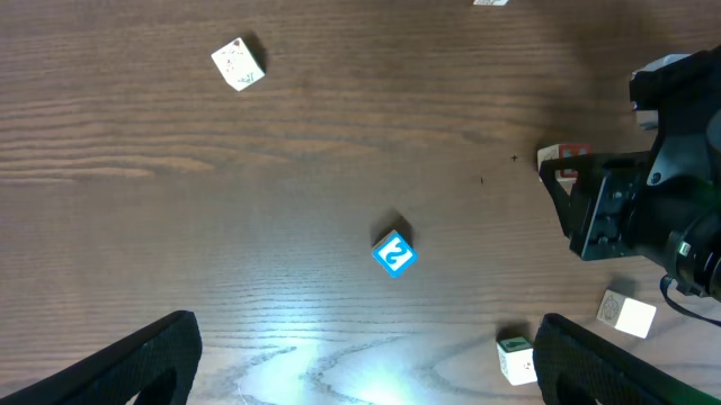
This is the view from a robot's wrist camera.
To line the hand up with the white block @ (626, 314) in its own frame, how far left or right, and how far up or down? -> 240 mm to the right / 164 mm down
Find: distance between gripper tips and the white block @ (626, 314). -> 343 mm
